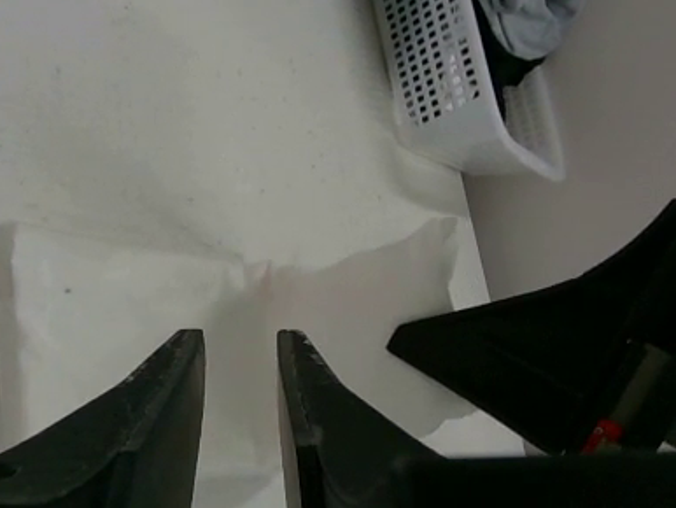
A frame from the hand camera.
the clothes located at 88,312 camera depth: 31.1 centimeters
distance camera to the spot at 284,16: 55.0 centimeters
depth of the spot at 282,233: 47.1 centimeters
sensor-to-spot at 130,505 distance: 7.8 centimeters
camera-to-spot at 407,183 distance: 67.7 centimeters
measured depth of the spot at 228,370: 38.1 centimeters
